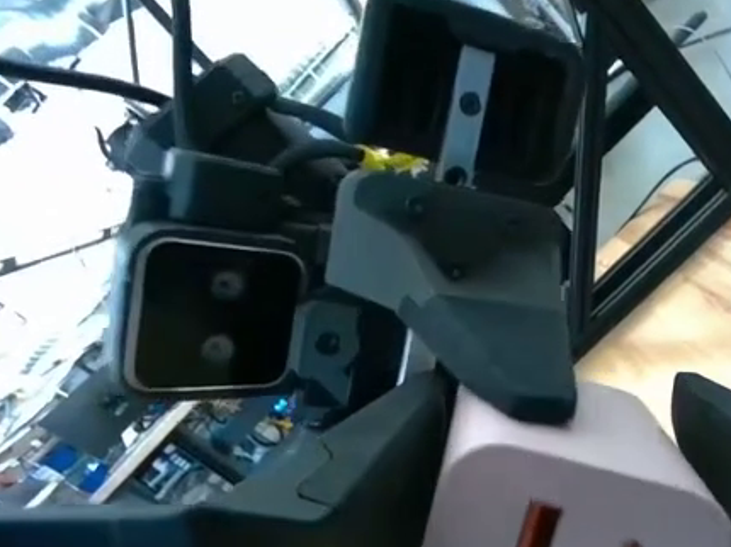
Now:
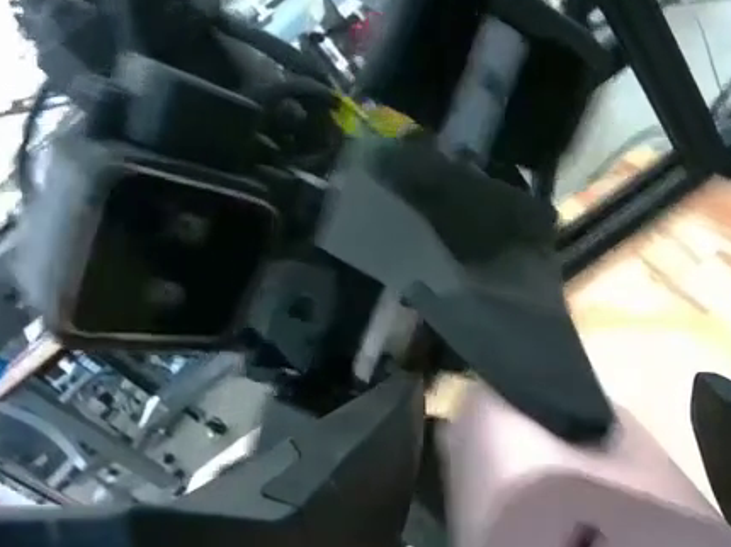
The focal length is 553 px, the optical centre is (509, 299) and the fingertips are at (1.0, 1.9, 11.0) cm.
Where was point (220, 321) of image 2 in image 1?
[274, 371]
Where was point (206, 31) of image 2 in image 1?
[260, 113]
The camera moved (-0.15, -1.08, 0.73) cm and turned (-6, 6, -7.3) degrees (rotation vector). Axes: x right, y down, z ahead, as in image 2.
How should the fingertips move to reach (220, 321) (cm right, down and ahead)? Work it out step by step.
In image 1: (274, 371)
Lens distortion: small
Without the rotation = (274, 371) rotated by (6, -6, 7.3) degrees = (200, 279)
Shift in y = 279 - 321 = -42 px
Pixels from centre = 279 - 299 = -20 px
Depth = (focal length × move down - pixels from centre × move ahead) / shift = (553 × (-1.08) - (-20) × 0.73) / (-42) = (-597.24 - (-14.6)) / (-42) = -582.64 / (-42) = 13.9 cm
Right of the camera = (x - centre x) × depth / focal length = (220 - 509) × 13.9 / 553 = -7.3 cm
Down from the camera = (y - centre y) × depth / focal length = (321 - 299) × 13.9 / 553 = 0.6 cm
Offset = (right, down, depth) - fingertips = (-7.3, 0.6, 13.9) - (1.0, 1.9, 11.0) = (-8.3, -1.3, 2.9) cm
Between the fingers? no
